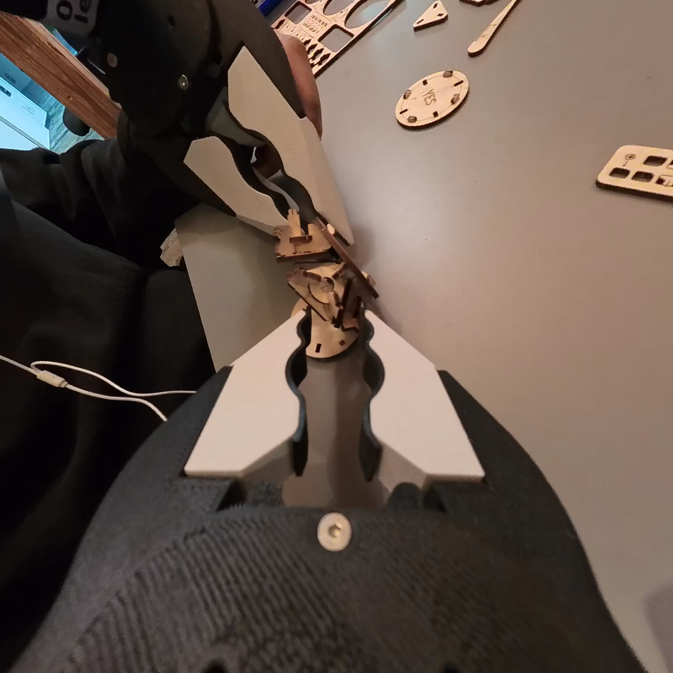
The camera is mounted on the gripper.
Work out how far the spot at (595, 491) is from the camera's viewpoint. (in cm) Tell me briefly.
The estimated depth of the spot at (595, 491) from the camera is 11.1 cm.
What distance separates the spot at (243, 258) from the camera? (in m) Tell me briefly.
Seen from the camera, the spot at (243, 258) lies at a depth of 0.251 m.
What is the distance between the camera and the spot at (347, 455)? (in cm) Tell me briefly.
Along the camera's viewing axis, the spot at (347, 455) is 15.6 cm out.
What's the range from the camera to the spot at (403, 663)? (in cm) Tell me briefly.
The spot at (403, 663) appears at a camera distance of 3.7 cm.
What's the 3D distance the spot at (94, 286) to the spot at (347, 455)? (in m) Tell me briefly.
The spot at (347, 455) lies at a distance from the spot at (94, 286) of about 0.246 m.
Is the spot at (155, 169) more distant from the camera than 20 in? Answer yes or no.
No.
